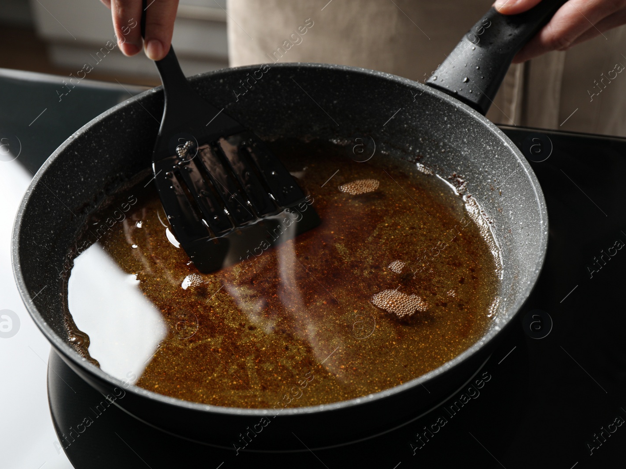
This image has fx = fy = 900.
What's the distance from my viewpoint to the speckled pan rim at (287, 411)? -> 0.435 metres.
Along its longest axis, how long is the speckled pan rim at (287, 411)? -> 0.275 metres.
